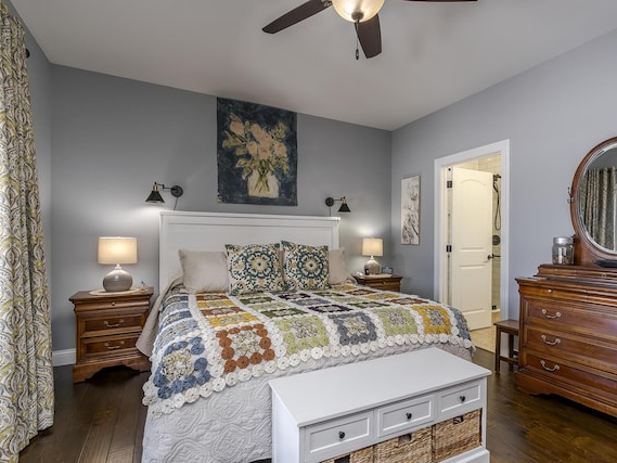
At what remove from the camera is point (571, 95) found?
2601 millimetres

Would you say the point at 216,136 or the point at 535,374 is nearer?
the point at 535,374

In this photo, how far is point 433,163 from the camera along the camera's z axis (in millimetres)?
3984

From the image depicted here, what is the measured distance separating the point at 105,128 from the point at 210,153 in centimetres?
98

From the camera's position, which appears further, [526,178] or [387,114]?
[387,114]

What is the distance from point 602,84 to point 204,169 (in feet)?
11.9

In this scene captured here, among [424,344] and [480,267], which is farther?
[480,267]

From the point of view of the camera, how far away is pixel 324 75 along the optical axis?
3.15 m

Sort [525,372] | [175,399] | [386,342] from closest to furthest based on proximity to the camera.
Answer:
1. [175,399]
2. [386,342]
3. [525,372]

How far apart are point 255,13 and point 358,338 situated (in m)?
2.30

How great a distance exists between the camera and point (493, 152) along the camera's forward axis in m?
3.24

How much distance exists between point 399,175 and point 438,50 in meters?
2.03

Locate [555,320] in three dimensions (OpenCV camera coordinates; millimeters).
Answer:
(1773, 637, 2282)

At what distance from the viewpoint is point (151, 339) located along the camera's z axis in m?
2.86

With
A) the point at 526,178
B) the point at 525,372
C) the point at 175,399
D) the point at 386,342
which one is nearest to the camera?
the point at 175,399

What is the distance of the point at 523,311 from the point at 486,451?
1.25 meters

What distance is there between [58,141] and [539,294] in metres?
4.29

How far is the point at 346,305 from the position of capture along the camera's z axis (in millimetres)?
2400

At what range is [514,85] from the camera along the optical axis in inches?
120

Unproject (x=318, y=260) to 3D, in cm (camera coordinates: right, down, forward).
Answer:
(10, 28, 318)

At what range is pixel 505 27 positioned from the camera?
2352 mm

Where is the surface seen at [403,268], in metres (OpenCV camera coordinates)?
(1.31, 0.50, 4.44)

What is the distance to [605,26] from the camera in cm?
231
